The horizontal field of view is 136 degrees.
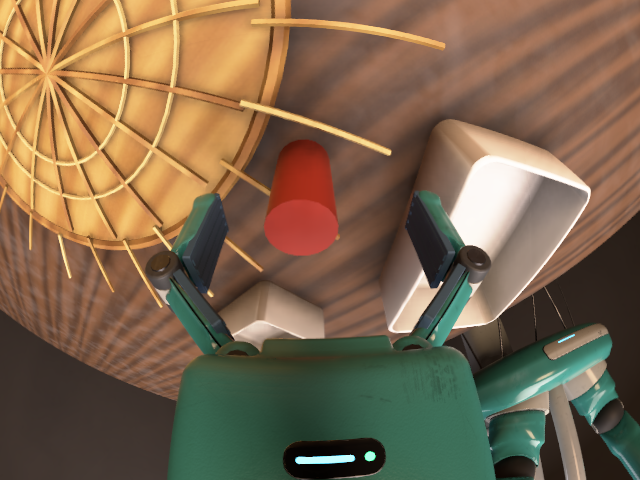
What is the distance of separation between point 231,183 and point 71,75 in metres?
0.143

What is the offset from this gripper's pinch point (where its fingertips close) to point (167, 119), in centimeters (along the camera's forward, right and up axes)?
(0.1, -9.3, 5.9)

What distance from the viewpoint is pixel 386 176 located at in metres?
0.189

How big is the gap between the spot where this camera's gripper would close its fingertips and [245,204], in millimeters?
88

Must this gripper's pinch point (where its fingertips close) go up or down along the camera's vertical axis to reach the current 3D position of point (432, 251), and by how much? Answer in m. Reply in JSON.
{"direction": "down", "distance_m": 0.021}

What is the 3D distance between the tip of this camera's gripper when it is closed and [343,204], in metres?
0.074

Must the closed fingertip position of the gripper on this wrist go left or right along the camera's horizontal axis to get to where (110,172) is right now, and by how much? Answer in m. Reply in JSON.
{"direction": "left", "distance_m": 0.157}

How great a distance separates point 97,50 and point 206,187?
125 mm

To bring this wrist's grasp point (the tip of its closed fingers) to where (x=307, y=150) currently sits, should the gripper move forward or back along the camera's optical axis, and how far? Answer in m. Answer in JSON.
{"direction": "forward", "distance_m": 0.019}

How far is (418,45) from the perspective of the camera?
0.123m

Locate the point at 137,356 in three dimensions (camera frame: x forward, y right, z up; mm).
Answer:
(454, -398, -254)

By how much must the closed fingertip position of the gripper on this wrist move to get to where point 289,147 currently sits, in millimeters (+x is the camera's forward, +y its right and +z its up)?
(27, -18, 42)

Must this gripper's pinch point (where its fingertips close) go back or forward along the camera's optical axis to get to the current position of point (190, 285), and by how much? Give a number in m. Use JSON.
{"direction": "back", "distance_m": 0.051}

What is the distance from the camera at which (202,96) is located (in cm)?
12.6

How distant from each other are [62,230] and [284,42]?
27.4cm

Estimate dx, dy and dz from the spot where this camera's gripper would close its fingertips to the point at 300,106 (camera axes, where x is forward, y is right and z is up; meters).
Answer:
(0.016, -0.011, 0.066)

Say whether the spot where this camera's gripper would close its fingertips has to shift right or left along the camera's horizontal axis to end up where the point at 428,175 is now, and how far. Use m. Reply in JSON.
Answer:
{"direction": "right", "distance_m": 0.073}

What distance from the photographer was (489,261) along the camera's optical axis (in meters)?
0.092

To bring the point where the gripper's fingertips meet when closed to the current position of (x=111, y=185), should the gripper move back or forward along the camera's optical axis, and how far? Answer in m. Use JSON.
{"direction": "forward", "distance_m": 0.028}

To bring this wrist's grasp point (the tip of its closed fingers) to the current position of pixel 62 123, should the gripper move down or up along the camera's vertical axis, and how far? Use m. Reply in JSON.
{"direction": "up", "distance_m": 0.068}
